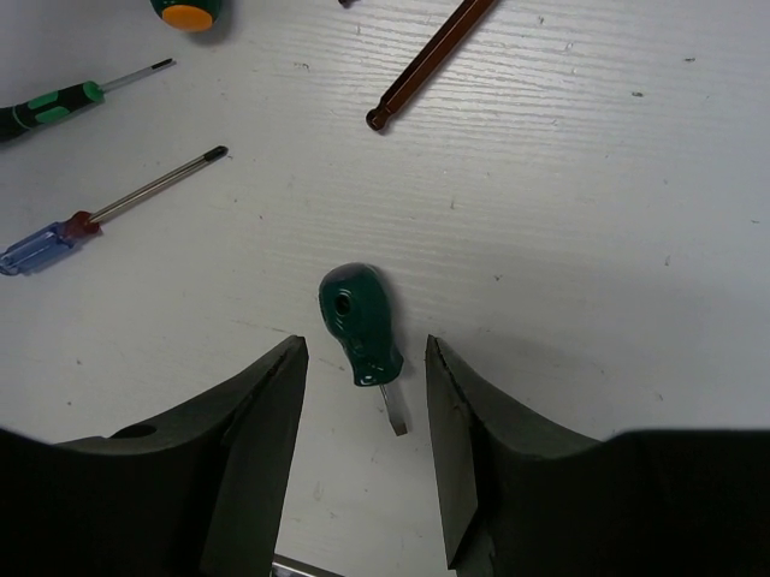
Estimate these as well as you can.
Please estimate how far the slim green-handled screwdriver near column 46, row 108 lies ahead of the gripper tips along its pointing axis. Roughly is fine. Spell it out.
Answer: Sixteen centimetres.
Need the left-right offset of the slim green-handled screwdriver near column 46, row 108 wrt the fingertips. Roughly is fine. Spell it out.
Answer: Left by eighteen centimetres.
